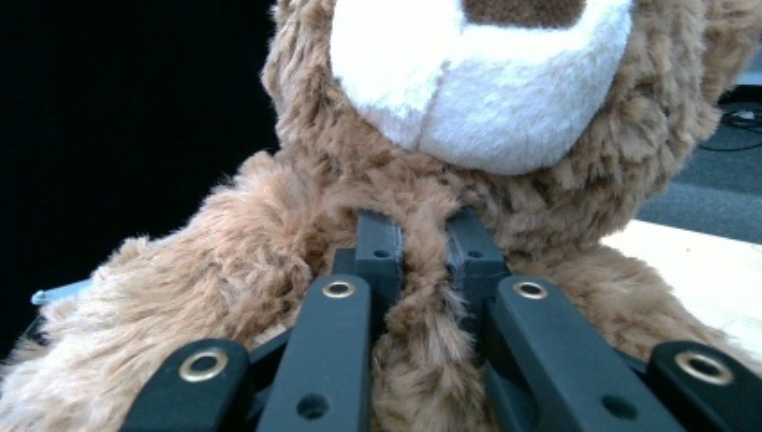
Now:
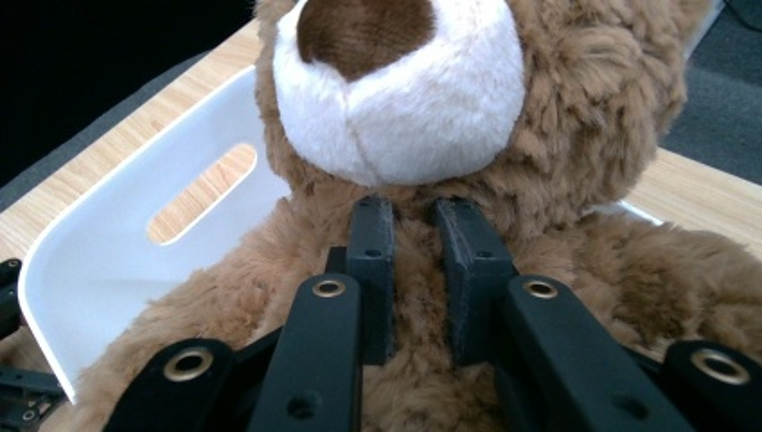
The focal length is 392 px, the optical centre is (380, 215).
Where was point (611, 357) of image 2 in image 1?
on the gripper
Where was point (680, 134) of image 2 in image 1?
hidden
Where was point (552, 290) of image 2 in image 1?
on the gripper
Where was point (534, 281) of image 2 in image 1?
on the gripper
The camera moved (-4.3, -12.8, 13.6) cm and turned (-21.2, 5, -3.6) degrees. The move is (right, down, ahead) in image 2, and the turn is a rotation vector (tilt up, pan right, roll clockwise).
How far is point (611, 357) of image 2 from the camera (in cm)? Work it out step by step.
Same point in image 1: it moves with the camera, so can't triangulate
Depth ~ 5.4 cm
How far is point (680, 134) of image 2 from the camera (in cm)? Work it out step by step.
Same point in image 1: hidden, so can't triangulate
Depth ~ 110.4 cm
